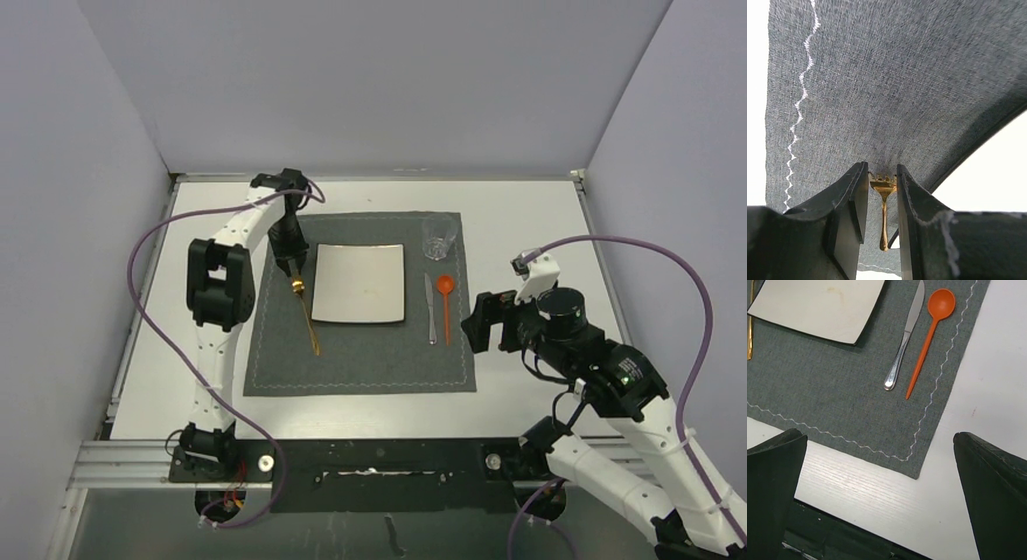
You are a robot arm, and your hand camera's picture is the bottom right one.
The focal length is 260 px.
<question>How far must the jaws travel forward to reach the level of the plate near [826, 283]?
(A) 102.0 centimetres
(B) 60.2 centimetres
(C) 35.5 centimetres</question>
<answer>(C) 35.5 centimetres</answer>
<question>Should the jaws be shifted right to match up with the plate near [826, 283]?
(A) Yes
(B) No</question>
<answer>(B) No</answer>
